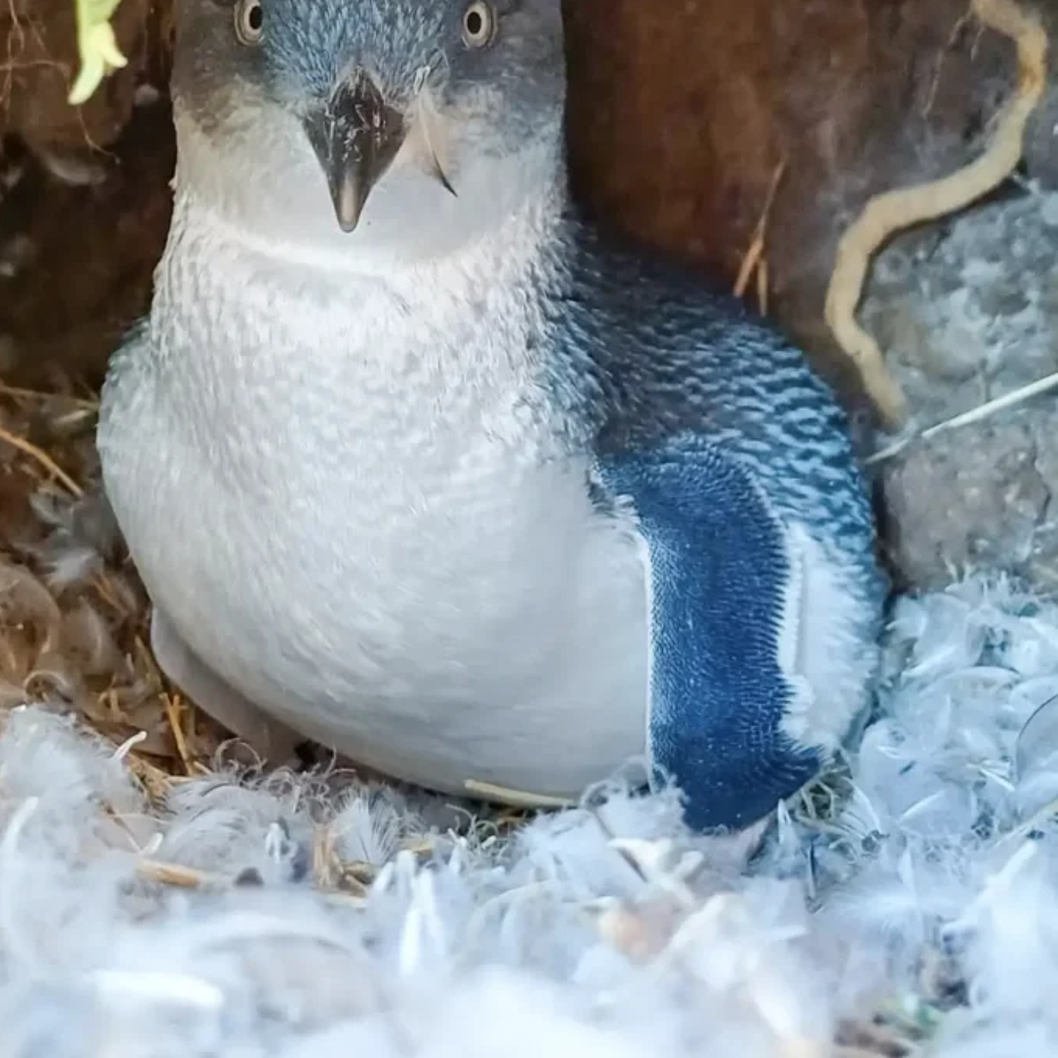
Input: Which is the more distant of the little penguin and the exposed root at [934, 201]? Reply in plain English.
Output: I think the exposed root.
Input: What is the true 3D distance from the exposed root at [934, 201] to the little penguin at [463, 387]? Reply in plain English.
Output: Looks like 18 cm.
